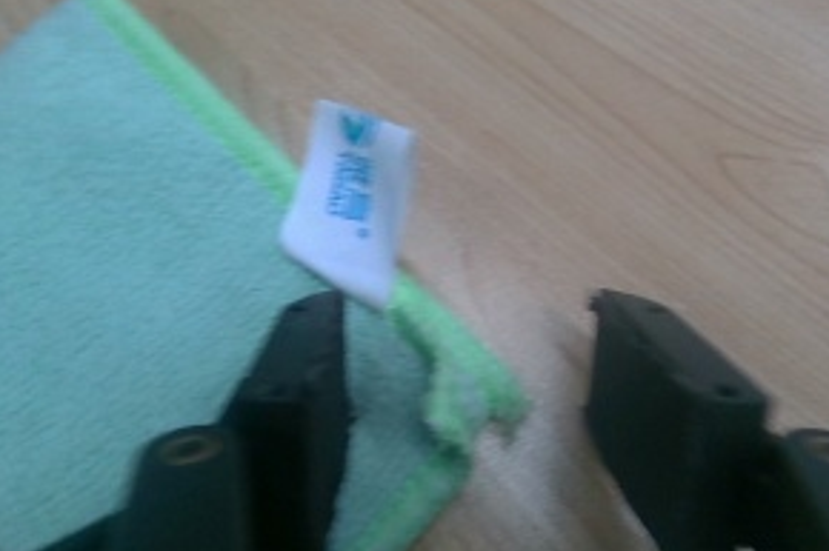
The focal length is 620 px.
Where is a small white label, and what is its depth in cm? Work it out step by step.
Position in the image: (350, 201)
Edges: (297, 188), (404, 218)
Apparent span = √((404 - 297)² + (218 - 188)²) = 111 px
True span ≈ 1.8 cm
Distance from the camera = focal length · true span / apparent span = 620 · 1.8 / 111 = 10.1 cm
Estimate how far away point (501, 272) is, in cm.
11.9
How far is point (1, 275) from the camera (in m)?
0.096
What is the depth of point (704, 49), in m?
0.136
